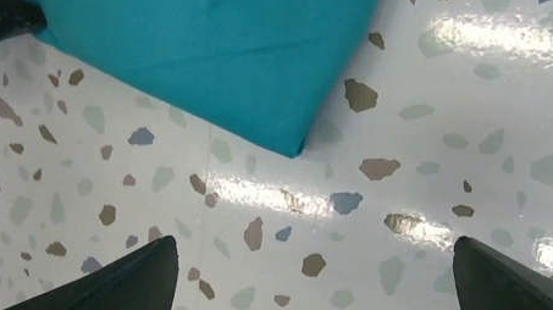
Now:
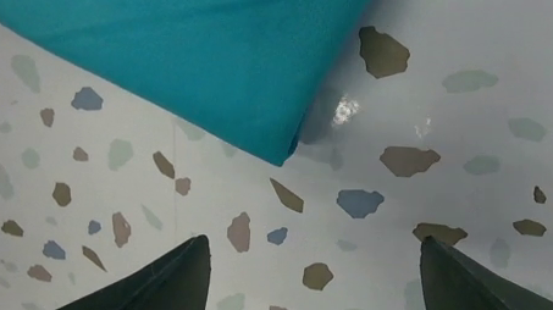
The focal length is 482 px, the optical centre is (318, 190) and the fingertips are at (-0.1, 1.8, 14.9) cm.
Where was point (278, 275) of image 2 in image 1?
[283, 267]
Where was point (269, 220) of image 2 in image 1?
[277, 221]
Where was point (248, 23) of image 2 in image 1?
[277, 59]
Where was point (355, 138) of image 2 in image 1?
[342, 155]
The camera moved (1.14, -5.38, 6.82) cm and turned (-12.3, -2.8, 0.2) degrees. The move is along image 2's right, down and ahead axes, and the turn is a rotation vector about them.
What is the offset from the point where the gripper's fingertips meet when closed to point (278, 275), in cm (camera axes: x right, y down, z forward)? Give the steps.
Match in image 1: (283, 267)
Lens distortion: small
With the camera's turn undone = (283, 267) rotated by (12.3, 2.8, -0.2) degrees = (307, 163)
Shift in y = 163 - 275 = -112 px
Pixels from centre = 163 - 190 = -27 px
Depth = (focal length · move down - pixels from centre · move ahead) / shift = (482 · (-5.38) - (-27) · 6.82) / (-112) = (-2593.16 - (-184.14)) / (-112) = -2409.02 / (-112) = 21.5 cm
Right of the camera = (x - centre x) · depth / focal length = (278 - 318) · 21.5 / 482 = -1.8 cm
Down from the camera = (y - centre y) · depth / focal length = (275 - 190) · 21.5 / 482 = 3.8 cm
Offset = (right, down, depth) - fingertips = (-1.8, 3.8, 21.5) - (-0.1, 1.8, 14.9) = (-1.7, 2.0, 6.6) cm
Between the fingers? no
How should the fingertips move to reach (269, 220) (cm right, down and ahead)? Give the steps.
Match in image 1: (277, 221)
Lens distortion: small
With the camera's turn undone = (277, 221) rotated by (12.3, 2.8, -0.2) degrees = (300, 117)
Shift in y = 117 - 220 = -103 px
Pixels from centre = 117 - 190 = -73 px
Depth = (focal length · move down - pixels from centre · move ahead) / shift = (482 · (-5.38) - (-73) · 6.82) / (-103) = (-2593.16 - (-497.86)) / (-103) = -2095.3 / (-103) = 20.3 cm
Right of the camera = (x - centre x) · depth / focal length = (269 - 318) · 20.3 / 482 = -2.1 cm
Down from the camera = (y - centre y) · depth / focal length = (220 - 190) · 20.3 / 482 = 1.3 cm
Offset = (right, down, depth) - fingertips = (-2.1, 1.3, 20.3) - (-0.1, 1.8, 14.9) = (-2.0, -0.5, 5.4) cm
Between the fingers? no
